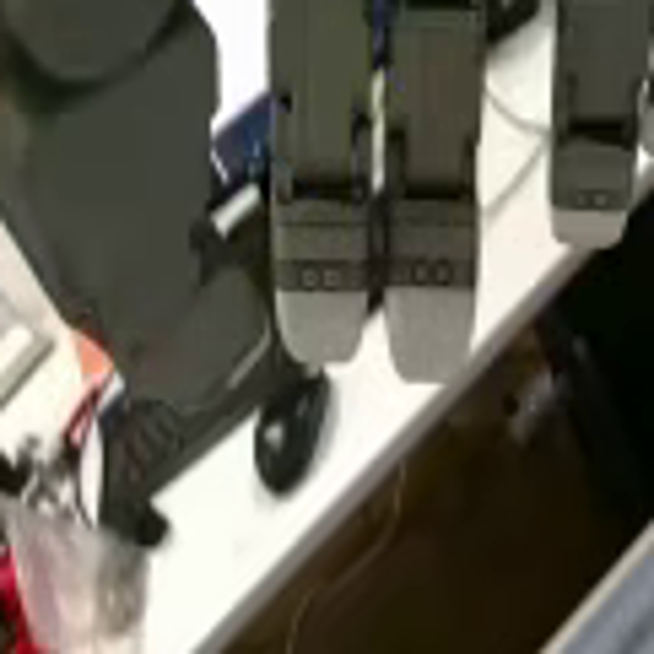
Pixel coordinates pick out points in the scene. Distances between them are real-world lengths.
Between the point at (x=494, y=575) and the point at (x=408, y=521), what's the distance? About 0.28 m.
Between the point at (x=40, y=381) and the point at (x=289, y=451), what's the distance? About 0.65 m.
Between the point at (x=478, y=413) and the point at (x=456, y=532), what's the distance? About 0.28 m.
